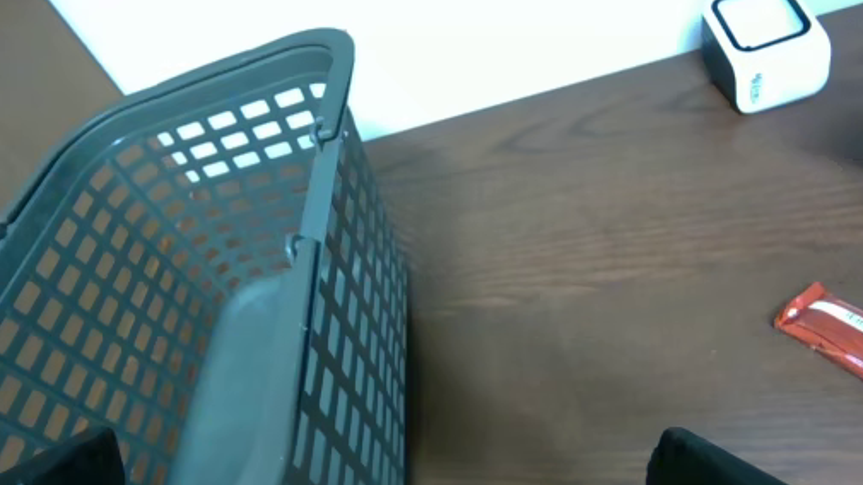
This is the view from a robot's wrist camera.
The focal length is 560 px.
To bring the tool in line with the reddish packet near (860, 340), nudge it right.
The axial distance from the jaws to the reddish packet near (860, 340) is 25.4 centimetres.
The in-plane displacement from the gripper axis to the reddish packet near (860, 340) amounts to 34.0 centimetres right and 14.9 centimetres down.
